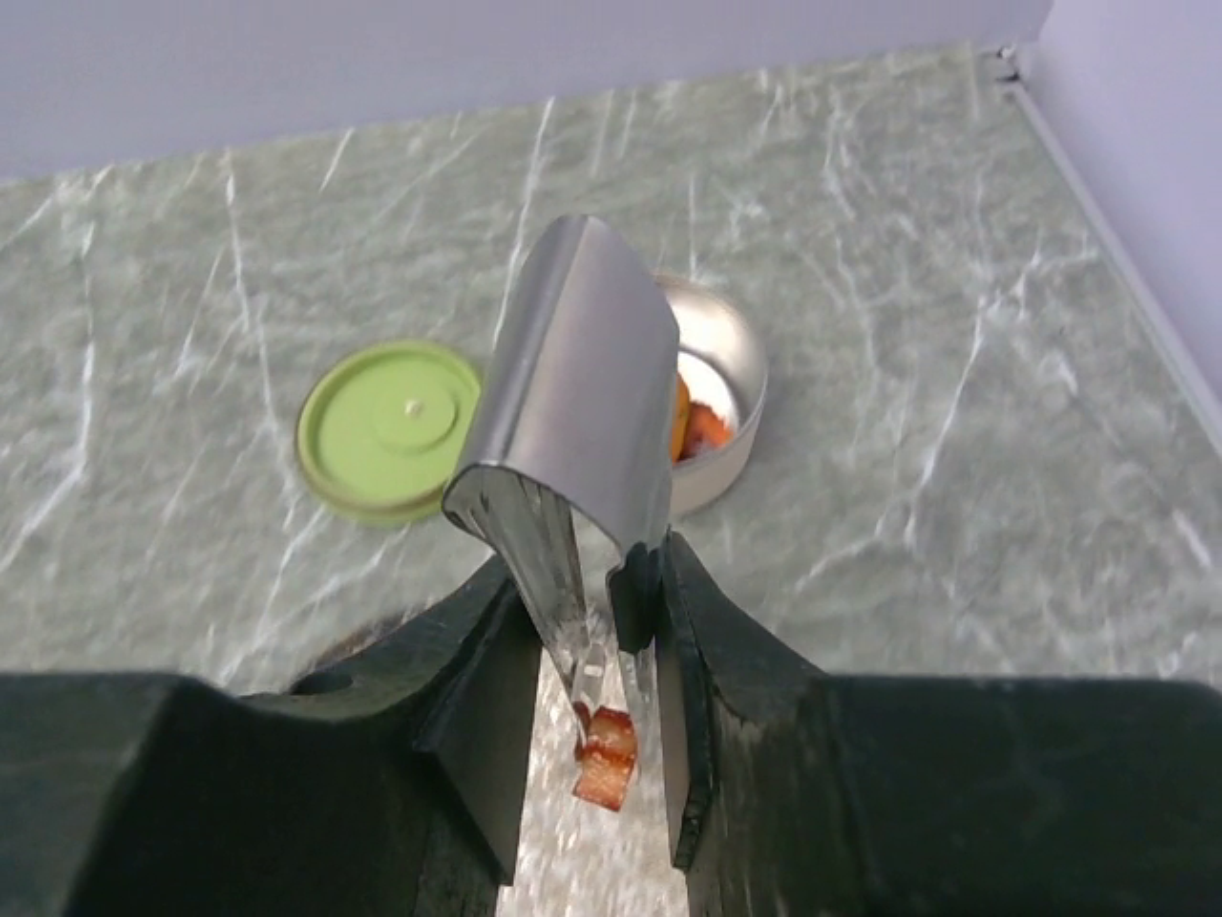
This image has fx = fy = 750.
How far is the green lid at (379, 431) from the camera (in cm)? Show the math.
Actual span: about 10.9 cm
Endpoints: (349, 516), (413, 340)
Span in pixels = sqrt((413 - 349)^2 + (516 - 340)^2) = 187 px
Distance = focal length * actual span / span in pixels = 750 * 10.9 / 187 = 43.7 cm
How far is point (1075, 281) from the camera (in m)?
0.461
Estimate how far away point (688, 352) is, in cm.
42.2
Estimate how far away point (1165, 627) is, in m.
0.362
